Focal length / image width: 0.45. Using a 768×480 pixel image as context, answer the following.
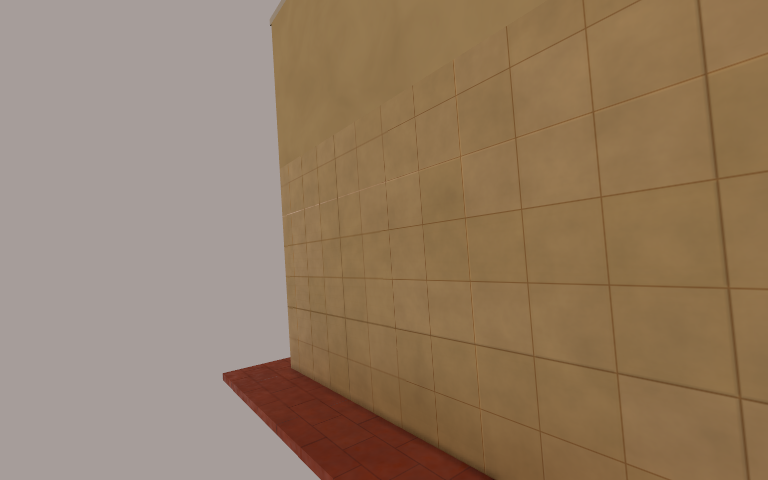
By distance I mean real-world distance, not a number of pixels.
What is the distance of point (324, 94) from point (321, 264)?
98.7 centimetres

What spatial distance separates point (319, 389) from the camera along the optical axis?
2118 millimetres

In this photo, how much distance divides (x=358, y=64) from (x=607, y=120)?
1246 mm

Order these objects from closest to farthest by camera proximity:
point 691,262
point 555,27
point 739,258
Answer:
point 739,258 → point 691,262 → point 555,27

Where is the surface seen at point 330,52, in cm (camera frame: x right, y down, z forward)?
(-29.6, -103.8, 198.1)

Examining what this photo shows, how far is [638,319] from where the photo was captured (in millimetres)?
849

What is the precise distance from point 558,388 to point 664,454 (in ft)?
0.830

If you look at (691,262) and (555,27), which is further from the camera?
(555,27)

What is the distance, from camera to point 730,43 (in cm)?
70.9

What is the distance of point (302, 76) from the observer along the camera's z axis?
2277 mm

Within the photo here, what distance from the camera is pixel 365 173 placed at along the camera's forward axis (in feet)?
5.723

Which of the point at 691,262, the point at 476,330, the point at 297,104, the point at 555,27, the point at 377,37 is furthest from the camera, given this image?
the point at 297,104

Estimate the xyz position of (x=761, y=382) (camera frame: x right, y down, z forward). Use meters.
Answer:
(0.727, 0.274, 0.689)

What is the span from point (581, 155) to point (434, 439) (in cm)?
116.3

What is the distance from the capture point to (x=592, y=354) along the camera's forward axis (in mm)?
934

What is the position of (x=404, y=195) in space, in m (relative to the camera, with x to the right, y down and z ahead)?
(0.087, -0.189, 1.516)

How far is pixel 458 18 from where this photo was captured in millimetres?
1254

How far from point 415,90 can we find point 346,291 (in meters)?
1.056

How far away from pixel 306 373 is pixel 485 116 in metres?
1.952

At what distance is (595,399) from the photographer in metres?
0.931

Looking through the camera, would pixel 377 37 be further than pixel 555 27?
Yes

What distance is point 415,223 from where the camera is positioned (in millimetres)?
1466

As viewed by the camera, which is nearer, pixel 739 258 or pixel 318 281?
pixel 739 258
